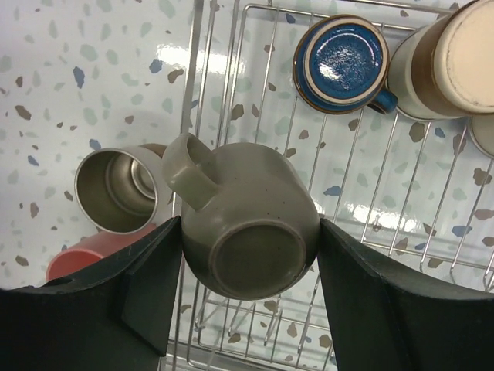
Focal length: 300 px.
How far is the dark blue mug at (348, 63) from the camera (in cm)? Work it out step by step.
Physical size ≈ 6.0 cm
Endpoints: (293, 66), (388, 62)
Apparent size = √((388 − 293)² + (66 − 62)²) = 95 px
Depth = focal length × physical size ÷ apparent size = 300 × 6.0 ÷ 95 = 18.9 cm
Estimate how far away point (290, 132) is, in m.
0.306
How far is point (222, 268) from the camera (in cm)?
11.8
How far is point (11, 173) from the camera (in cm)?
36.6
